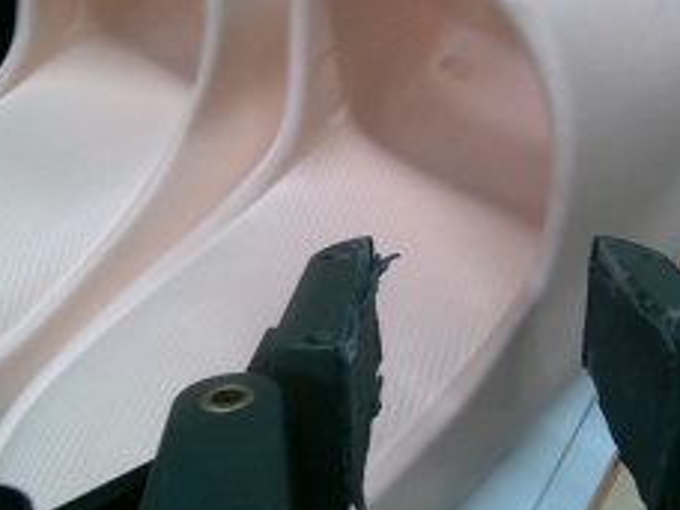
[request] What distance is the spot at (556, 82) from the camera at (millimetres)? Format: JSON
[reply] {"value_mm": 116}
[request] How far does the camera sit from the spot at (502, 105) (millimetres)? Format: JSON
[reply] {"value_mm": 180}
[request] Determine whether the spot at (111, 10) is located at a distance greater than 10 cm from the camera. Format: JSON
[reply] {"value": true}
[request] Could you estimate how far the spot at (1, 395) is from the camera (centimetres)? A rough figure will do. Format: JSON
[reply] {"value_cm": 17}
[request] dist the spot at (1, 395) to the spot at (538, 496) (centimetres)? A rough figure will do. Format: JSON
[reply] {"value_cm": 13}
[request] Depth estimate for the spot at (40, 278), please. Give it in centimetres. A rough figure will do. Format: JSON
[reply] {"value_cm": 18}
